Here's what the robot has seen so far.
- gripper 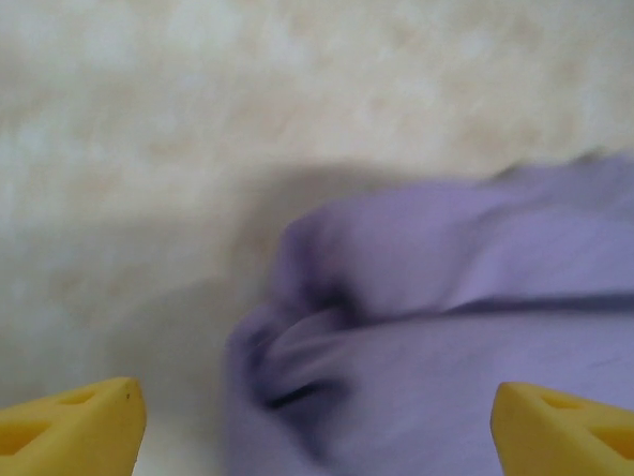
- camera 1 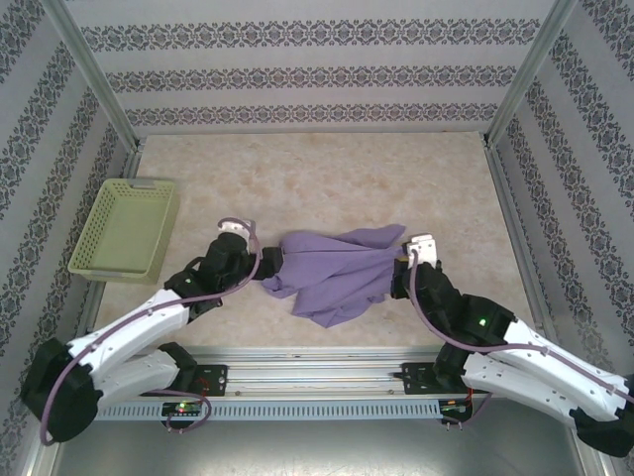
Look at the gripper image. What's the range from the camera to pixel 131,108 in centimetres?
24.4
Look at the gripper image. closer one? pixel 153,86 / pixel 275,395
pixel 275,395
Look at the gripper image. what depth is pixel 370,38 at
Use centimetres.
34.1
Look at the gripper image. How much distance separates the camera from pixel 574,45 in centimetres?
45.0
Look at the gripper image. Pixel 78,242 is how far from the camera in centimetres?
20.6
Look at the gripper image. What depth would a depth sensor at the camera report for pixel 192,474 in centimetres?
18.3
